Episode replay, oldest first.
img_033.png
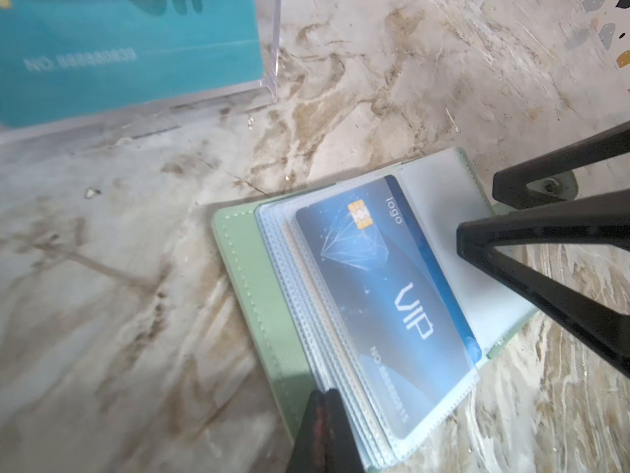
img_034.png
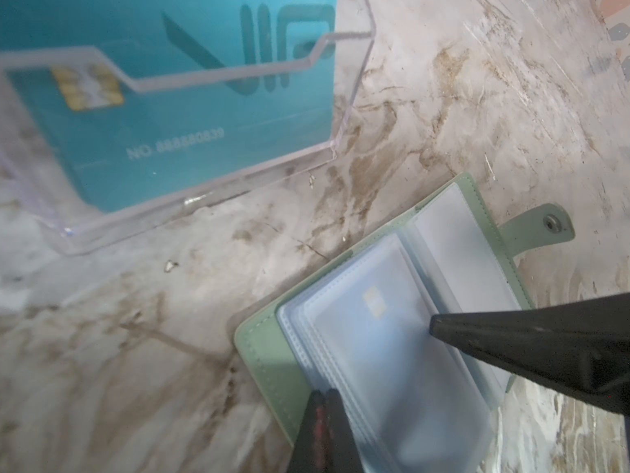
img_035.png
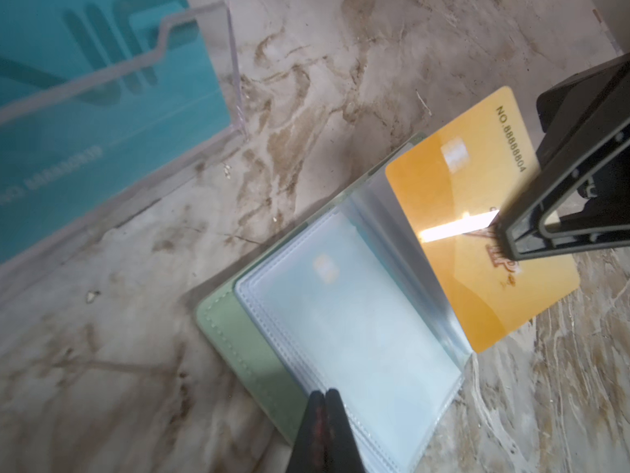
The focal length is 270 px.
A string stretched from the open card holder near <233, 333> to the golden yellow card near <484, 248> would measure 4.0 inches.
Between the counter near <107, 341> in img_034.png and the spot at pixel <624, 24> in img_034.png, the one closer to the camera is the counter near <107, 341> in img_034.png.
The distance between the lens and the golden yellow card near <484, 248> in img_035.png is 4.2 inches.
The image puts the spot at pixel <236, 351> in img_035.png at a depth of 3.8 inches.
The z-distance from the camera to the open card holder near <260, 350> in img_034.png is 3.6 inches.
